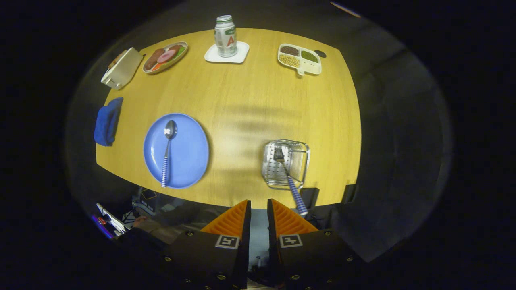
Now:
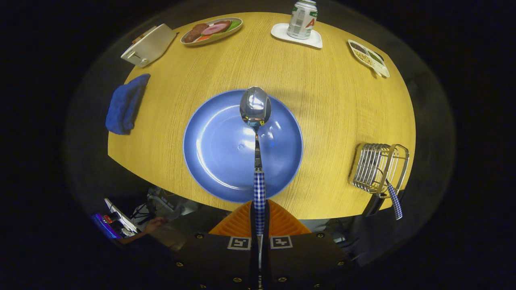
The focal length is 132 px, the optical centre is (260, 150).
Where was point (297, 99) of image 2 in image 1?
[212, 113]
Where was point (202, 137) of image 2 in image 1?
[154, 146]
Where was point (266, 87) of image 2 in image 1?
[191, 107]
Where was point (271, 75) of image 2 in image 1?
[195, 97]
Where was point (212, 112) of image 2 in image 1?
[158, 129]
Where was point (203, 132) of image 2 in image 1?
[154, 143]
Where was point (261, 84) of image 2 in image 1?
[188, 105]
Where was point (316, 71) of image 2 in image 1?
[231, 87]
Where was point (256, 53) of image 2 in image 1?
[189, 79]
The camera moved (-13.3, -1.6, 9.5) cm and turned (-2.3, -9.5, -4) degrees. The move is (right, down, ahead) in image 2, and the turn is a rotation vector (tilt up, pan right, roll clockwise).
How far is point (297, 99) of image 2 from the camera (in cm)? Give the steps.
Match in image 1: (212, 113)
Lens distortion: too large to triangulate
Depth ≈ 22.4 cm
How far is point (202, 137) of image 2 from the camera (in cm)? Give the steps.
Match in image 1: (154, 146)
Lens distortion: too large to triangulate
Depth ≈ 22.1 cm
